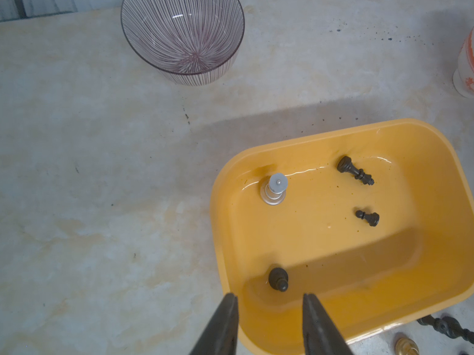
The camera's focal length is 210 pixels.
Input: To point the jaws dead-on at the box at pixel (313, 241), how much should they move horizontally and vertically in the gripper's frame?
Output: Aligning the claw with the box at pixel (313, 241) in the end effector's frame takes 56mm right and 72mm down.
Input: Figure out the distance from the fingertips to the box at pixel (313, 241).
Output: The box at pixel (313, 241) lies roughly 147mm from the fingertips.
